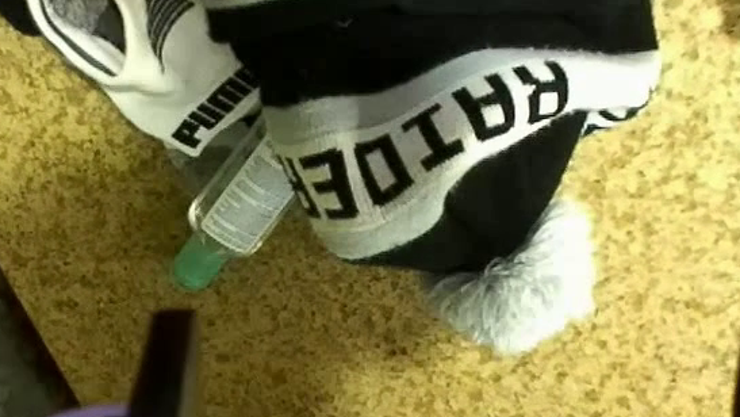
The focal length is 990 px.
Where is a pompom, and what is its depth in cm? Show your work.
Pixel: (507, 305)
Edges: (454, 328), (593, 244)
Apparent size = sqrt((593 - 454)^2 + (328 - 244)^2) = 162 px
Physical size ≈ 7.3 cm
Distance = focal length * physical size / apparent size = 990 * 7.3 / 162 = 44.6 cm
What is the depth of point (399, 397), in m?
0.548
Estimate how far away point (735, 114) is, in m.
0.458
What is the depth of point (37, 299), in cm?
57.2
